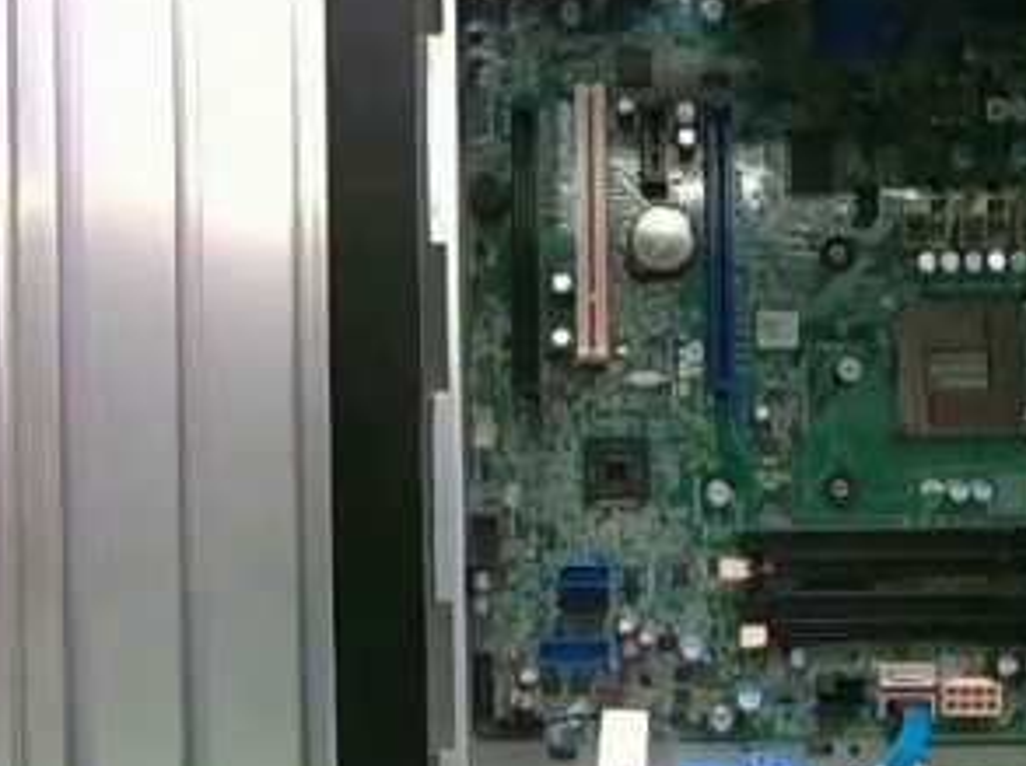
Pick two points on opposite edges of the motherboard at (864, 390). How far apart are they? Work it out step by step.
Physical size ≈ 21.5 cm
Edge pixels: (864, 64), (864, 736)
Size in pixels = 736 - 64 = 672 px
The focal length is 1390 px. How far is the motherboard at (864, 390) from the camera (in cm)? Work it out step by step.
Distance from the camera = focal length * physical size / size in pixels = 1390 * 21.5 / 672 = 44.5 cm
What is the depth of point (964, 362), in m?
0.441
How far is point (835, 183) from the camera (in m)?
0.441
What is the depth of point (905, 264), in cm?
44.2
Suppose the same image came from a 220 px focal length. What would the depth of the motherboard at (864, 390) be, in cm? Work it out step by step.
Distance from the camera = focal length * physical size / size in pixels = 220 * 21.5 / 672 = 7.0 cm
